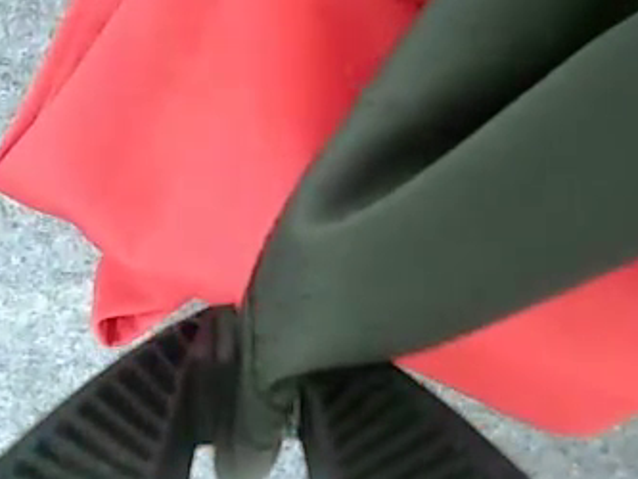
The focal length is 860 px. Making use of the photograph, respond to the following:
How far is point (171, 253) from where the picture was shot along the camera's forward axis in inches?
6.67

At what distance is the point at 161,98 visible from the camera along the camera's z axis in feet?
0.52

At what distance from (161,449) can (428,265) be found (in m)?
0.04

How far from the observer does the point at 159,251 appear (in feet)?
0.56

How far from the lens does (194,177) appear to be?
0.534 ft

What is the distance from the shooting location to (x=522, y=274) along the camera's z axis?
0.12m

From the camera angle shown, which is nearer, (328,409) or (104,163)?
(328,409)

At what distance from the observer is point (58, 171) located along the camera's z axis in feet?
0.54

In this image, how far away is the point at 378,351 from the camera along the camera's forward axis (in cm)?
12.2

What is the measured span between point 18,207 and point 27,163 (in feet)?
0.19

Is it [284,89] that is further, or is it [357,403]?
[284,89]

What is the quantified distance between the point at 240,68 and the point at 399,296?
0.06m

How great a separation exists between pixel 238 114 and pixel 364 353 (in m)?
0.06

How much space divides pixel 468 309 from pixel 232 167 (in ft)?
0.19

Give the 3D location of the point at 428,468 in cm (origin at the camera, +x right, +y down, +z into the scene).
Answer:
(1.2, 2.6, 10.0)

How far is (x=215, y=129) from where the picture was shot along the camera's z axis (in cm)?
15.9

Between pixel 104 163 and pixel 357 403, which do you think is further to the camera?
pixel 104 163

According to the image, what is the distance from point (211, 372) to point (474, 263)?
39 mm

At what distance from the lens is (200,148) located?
161 mm

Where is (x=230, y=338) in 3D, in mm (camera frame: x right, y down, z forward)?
(-13, 14, 126)

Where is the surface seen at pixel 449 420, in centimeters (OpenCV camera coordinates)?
(1.6, 2.2, 10.8)
